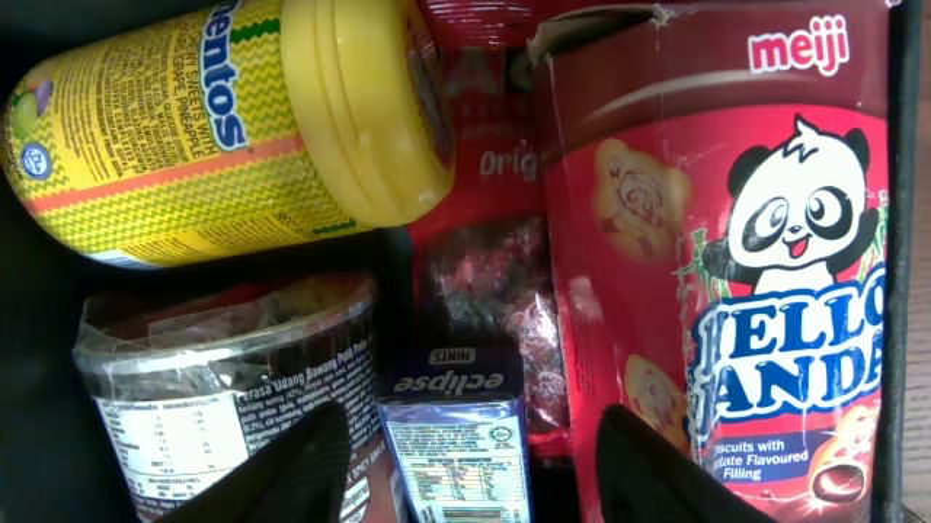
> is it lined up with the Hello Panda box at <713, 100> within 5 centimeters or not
no
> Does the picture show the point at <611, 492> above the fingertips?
no
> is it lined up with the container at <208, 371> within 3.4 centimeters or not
no
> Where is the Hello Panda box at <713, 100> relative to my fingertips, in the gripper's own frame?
right: 4.1 centimeters; up: 6.2 centimeters; forward: 0.9 centimeters
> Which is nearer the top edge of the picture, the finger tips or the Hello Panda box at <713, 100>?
the Hello Panda box at <713, 100>
